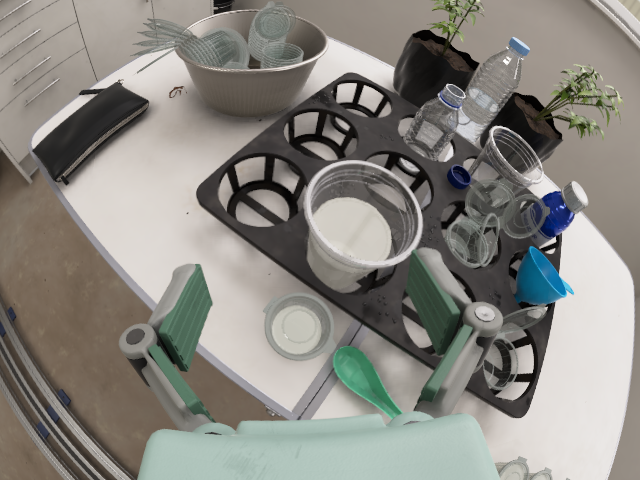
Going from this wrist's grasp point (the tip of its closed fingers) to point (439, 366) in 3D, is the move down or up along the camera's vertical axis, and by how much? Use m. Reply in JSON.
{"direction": "down", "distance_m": 0.019}

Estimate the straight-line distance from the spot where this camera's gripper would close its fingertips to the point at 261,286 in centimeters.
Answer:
16.0

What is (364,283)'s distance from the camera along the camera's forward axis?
0.302 metres

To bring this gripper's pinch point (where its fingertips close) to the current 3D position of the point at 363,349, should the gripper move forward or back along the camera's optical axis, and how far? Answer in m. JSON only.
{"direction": "forward", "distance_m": 0.139}

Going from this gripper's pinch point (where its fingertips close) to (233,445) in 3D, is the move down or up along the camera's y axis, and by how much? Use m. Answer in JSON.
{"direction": "down", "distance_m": 0.022}

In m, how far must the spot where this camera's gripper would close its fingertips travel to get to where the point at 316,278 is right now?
0.113

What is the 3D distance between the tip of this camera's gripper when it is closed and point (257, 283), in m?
0.161

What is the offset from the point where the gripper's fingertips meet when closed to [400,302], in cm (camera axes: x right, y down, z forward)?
(7.8, 3.8, 11.6)

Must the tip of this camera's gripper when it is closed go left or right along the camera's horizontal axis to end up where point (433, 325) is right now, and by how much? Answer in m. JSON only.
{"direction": "right", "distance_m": 0.051}

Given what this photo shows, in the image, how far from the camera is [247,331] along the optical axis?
26.2 cm

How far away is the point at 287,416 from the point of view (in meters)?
0.233

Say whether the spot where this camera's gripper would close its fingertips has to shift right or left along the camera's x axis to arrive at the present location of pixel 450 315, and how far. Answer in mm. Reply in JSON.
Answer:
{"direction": "right", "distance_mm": 52}

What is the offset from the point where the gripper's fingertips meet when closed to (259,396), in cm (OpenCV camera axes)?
(-4.9, 12.4, 10.1)

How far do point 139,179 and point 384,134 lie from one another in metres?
0.310

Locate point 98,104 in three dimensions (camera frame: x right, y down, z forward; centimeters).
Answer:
(-32.6, -20.0, 31.4)

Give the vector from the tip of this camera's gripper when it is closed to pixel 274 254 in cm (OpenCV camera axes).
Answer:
(-3.3, -0.5, 11.5)

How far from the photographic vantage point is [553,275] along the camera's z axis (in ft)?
0.972

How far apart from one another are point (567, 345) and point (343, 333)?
0.363 meters

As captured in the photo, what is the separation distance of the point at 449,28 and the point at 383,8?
1432mm

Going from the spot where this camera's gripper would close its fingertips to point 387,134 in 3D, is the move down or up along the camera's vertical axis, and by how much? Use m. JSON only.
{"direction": "up", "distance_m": 0.150}
